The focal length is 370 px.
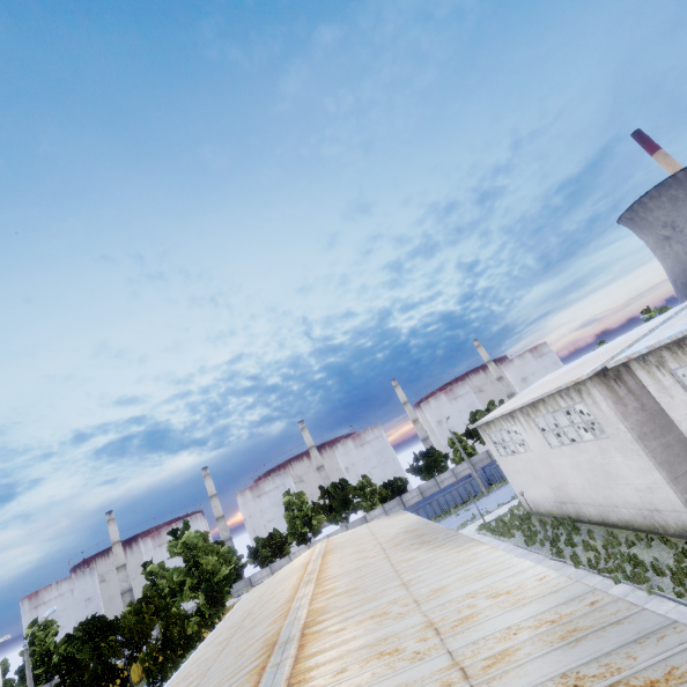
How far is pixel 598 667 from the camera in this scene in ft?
16.6

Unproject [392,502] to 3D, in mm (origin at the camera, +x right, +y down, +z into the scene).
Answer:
(7037, 22960, 54116)

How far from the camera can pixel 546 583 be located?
8.03 meters

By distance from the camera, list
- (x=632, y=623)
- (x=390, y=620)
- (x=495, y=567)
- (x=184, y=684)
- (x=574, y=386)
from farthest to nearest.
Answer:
(x=574, y=386) > (x=184, y=684) > (x=495, y=567) > (x=390, y=620) > (x=632, y=623)

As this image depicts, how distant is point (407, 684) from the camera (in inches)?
246

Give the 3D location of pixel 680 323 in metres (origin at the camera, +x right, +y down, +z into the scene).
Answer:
(13.03, -0.79, 14.40)

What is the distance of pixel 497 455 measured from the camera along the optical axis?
1252 inches

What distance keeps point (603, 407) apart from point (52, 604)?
102970 mm

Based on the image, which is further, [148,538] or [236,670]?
[148,538]

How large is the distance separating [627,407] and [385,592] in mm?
14567

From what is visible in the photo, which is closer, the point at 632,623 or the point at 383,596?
the point at 632,623

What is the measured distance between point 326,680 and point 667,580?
15542 millimetres

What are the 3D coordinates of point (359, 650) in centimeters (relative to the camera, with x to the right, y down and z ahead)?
(32, 655, 807)

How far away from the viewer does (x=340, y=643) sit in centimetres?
876

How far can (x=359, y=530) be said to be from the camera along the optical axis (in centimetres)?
2671

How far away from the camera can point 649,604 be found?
14.2 meters

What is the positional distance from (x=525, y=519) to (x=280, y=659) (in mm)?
26096

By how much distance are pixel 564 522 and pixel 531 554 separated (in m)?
3.92

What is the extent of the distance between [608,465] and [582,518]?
21.9ft

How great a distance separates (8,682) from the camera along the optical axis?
5074 centimetres

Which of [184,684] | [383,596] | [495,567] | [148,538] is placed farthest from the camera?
[148,538]

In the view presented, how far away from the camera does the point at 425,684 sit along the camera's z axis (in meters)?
6.07

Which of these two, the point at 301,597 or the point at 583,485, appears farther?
the point at 583,485
